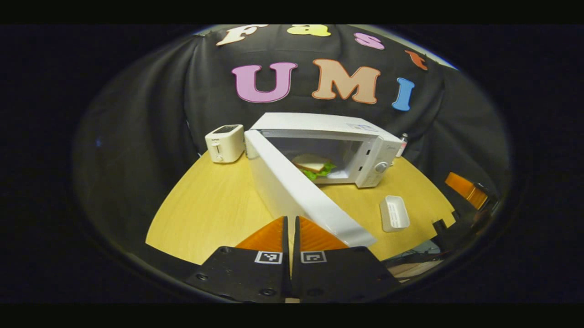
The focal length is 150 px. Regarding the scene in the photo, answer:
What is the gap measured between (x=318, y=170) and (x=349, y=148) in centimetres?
14.7

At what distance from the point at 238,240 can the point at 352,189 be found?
1.322 ft

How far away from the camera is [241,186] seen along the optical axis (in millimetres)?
474

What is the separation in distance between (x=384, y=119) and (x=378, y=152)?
475 millimetres

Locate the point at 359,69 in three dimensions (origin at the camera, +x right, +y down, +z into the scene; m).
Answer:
(0.331, -0.537, 0.500)

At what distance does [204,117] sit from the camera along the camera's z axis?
0.640 metres

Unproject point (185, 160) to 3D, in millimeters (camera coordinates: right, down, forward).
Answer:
(-604, -36, 665)

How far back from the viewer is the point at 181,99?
0.528 metres

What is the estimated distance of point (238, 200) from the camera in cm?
41.4

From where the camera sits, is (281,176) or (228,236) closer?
(281,176)

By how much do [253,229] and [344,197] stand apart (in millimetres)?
297

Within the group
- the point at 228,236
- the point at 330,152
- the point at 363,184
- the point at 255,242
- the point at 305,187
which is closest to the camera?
the point at 255,242

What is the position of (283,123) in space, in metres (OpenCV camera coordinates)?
(-0.024, -0.131, 0.374)

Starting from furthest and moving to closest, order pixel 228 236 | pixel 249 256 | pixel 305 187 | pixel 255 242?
pixel 228 236 → pixel 305 187 → pixel 255 242 → pixel 249 256

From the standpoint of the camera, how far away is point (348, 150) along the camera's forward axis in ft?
1.553

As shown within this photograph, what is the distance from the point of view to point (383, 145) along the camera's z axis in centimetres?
32.9

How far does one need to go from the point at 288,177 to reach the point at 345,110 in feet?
2.112

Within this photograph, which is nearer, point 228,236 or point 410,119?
point 228,236

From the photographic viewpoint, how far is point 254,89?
23.54 inches

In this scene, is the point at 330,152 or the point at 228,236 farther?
the point at 330,152

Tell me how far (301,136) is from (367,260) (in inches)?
12.29

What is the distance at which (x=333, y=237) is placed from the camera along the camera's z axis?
10.0 cm

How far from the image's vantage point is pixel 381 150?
1.118 ft
